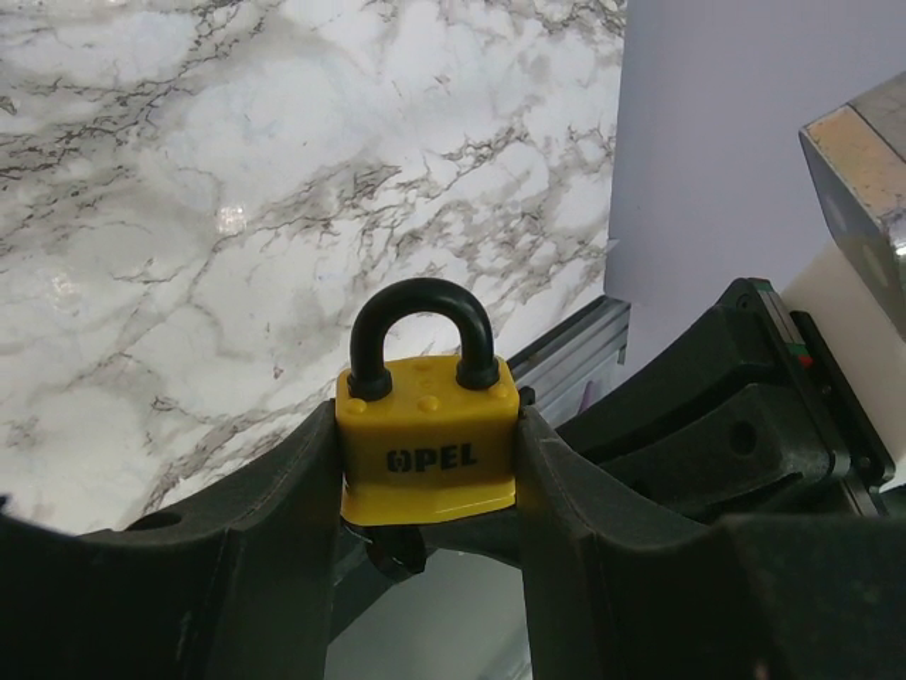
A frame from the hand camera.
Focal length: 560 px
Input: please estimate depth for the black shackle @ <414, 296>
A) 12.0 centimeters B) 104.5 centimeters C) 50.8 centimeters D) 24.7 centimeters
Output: A
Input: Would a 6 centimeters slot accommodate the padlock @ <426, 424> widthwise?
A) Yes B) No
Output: A
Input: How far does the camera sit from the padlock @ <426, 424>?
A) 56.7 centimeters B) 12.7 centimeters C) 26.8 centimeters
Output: B
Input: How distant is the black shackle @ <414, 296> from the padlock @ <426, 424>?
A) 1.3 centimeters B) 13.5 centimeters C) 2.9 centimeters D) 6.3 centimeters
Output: C
